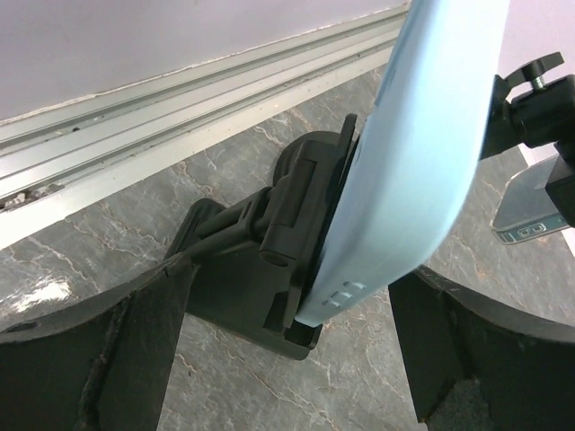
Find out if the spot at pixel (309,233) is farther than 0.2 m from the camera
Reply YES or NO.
NO.
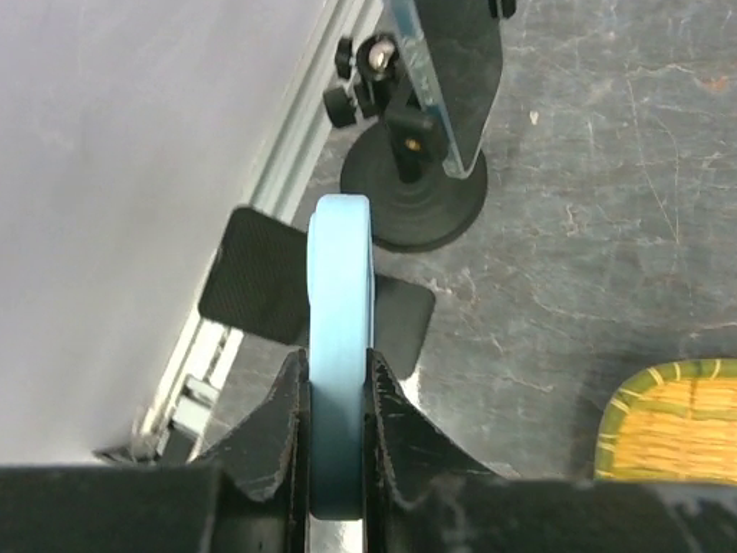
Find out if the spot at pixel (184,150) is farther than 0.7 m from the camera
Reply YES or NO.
NO.
